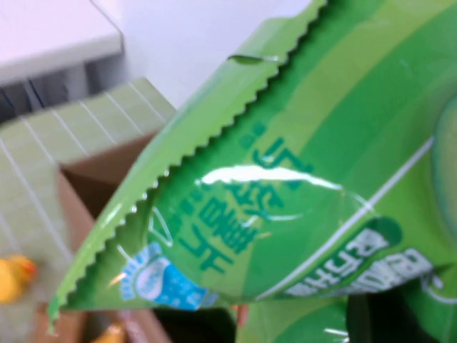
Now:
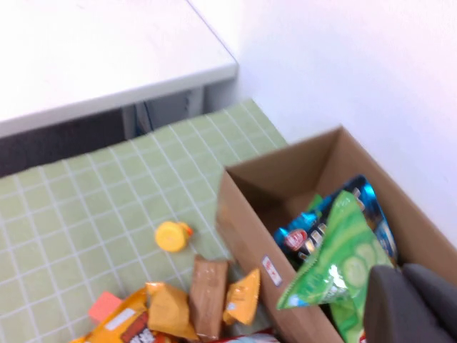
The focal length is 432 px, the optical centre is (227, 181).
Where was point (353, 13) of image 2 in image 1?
out of view
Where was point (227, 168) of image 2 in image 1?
[64, 169]
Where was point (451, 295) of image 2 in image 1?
on the gripper
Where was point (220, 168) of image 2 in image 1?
hidden
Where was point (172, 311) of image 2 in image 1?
out of view
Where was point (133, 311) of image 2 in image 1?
out of view
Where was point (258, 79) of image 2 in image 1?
[147, 50]
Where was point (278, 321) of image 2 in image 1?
out of view
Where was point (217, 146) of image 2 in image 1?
[92, 141]
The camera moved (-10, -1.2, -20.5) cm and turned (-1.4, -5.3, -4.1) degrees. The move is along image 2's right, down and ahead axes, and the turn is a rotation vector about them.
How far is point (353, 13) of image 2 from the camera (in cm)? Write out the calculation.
Match in image 1: out of view, so can't triangulate
Depth: about 56.3 cm
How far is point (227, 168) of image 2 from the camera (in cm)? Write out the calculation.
Match in image 1: (64, 169)
Lens distortion: small
Without the rotation = (64, 169) rotated by (1.4, 5.3, 4.1) degrees = (110, 149)
Shift in x = 110 - 227 = -117 px
Pixels from centre = 110 - 227 = -117 px
Depth = (focal length * move right - pixels from centre * move ahead) / shift = (432 * (-10) - (-117) * (-20.5)) / (-117) = (-4320 - 2398.5) / (-117) = -6718.5 / (-117) = 57.4 cm
